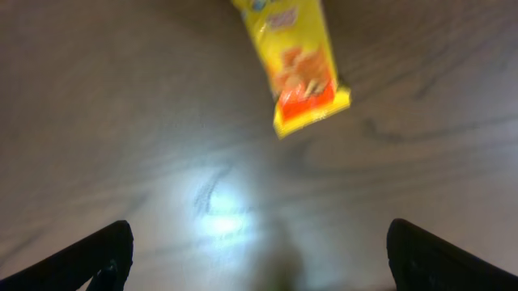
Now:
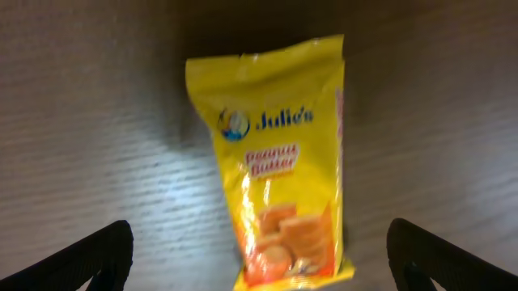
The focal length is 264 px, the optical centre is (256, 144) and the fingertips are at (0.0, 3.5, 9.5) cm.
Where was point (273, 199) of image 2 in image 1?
[287, 44]
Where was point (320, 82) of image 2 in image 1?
out of view
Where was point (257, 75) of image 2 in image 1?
out of view
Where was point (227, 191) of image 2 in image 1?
[260, 44]
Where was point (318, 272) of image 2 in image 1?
[324, 92]
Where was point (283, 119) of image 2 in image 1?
out of view
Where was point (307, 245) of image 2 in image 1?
[312, 71]
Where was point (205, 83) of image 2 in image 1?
out of view
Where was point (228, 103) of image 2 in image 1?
out of view
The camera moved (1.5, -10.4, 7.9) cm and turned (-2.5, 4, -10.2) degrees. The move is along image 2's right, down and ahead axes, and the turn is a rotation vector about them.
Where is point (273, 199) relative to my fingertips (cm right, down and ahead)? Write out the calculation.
In image 1: (287, 44)
Lens distortion: small
With the camera's turn undone = (287, 44) rotated by (2.5, -4, 10.2) degrees = (287, 37)
Parallax in y = 37 - 199 = -162 px
Pixels from centre = 37 - 144 = -107 px
Depth = (focal length * move down - pixels from centre * move ahead) / parallax = (264 * (-10.4) - (-107) * 7.9) / (-162) = (-2745.6 - (-845.3)) / (-162) = -1900.3 / (-162) = 11.7 cm
Right of the camera = (x - centre x) * depth / focal length = (273 - 256) * 11.7 / 264 = 0.8 cm
Down from the camera = (y - centre y) * depth / focal length = (199 - 144) * 11.7 / 264 = 2.4 cm
From the fingertips = (right, down, depth) - fingertips = (0.8, 2.4, 11.7) - (0.0, 3.5, 9.5) = (0.8, -1.1, 2.2) cm
Between the fingers? no
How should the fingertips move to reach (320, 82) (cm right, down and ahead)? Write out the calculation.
In image 1: out of view, so can't triangulate
Depth: about 10.6 cm
Right of the camera = (x - centre x) * depth / focal length = (320 - 256) * 10.6 / 264 = 2.6 cm
Down from the camera = (y - centre y) * depth / focal length = (82 - 144) * 10.6 / 264 = -2.5 cm
From the fingertips = (right, down, depth) - fingertips = (2.6, -2.5, 10.6) - (0.0, 3.5, 9.5) = (2.6, -6.0, 1.1) cm
Between the fingers? no
